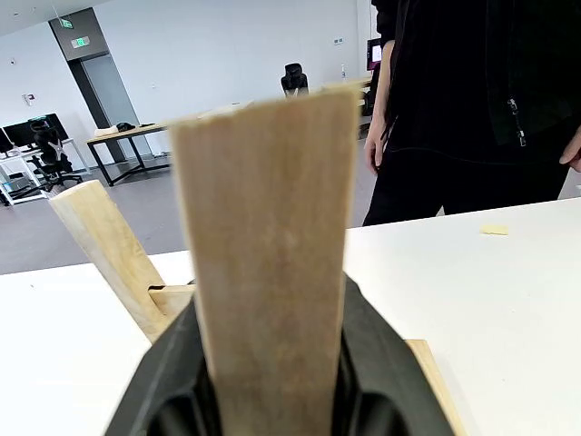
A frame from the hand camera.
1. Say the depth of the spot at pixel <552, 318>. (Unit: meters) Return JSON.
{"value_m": 0.291}
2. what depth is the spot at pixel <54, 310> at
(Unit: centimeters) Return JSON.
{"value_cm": 48.4}
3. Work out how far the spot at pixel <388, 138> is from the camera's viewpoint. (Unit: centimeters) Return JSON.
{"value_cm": 68.0}
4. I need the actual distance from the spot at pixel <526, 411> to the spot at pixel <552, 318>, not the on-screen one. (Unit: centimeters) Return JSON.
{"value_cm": 12.0}
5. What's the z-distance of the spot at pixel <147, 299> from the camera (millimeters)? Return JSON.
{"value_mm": 222}
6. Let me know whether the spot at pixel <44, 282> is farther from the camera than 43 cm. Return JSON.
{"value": true}
